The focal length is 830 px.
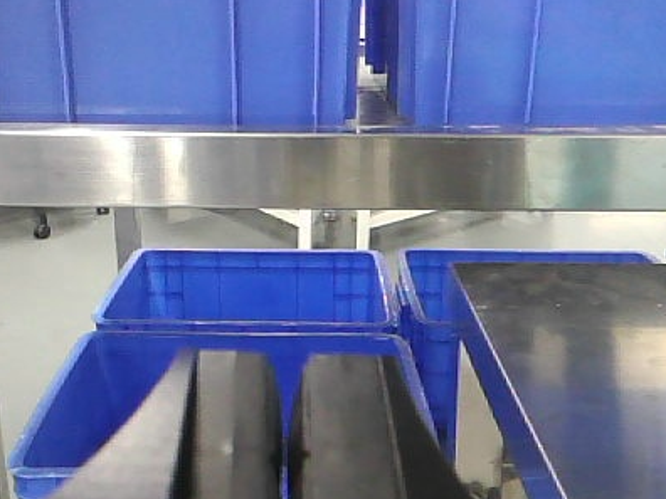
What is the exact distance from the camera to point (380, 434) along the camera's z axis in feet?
0.317

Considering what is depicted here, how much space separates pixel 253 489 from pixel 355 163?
0.555 m

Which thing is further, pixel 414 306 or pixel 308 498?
pixel 414 306

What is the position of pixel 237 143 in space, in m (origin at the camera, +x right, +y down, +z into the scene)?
(-0.072, -0.081, 0.627)

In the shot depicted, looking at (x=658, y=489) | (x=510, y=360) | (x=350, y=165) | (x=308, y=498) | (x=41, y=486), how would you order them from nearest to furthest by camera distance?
(x=308, y=498) → (x=658, y=489) → (x=510, y=360) → (x=350, y=165) → (x=41, y=486)

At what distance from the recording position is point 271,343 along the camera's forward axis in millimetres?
1182

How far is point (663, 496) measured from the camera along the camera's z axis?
388mm

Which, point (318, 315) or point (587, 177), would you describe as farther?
point (318, 315)

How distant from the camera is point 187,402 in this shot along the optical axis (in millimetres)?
102

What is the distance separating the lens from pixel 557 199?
65.6 centimetres

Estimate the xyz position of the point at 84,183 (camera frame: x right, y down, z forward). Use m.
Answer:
(-0.193, -0.051, 0.630)

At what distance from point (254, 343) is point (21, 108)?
22.73 inches

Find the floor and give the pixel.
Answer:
(61, 281)

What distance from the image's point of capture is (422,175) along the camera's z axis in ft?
2.108

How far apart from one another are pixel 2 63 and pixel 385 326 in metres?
0.715

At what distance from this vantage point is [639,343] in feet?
1.750

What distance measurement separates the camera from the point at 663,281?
63.5cm

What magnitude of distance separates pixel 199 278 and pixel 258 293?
108mm
